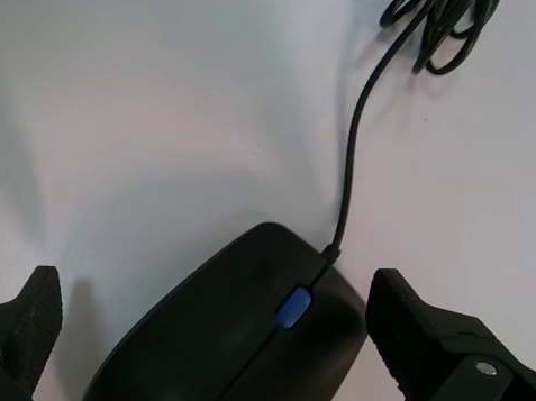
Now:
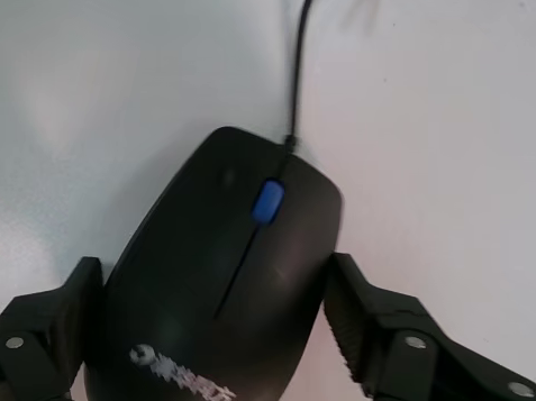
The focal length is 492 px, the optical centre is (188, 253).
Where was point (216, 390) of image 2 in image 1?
out of view
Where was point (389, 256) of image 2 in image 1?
hidden
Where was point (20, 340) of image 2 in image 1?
on the gripper
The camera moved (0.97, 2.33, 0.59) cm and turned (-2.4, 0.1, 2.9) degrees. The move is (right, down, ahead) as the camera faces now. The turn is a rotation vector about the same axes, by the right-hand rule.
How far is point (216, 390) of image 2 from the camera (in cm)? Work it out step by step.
Match in image 1: out of view, so can't triangulate
Depth ~ 12.6 cm
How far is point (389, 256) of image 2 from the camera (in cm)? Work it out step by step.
Match in image 1: hidden, so can't triangulate
Depth ~ 16.2 cm
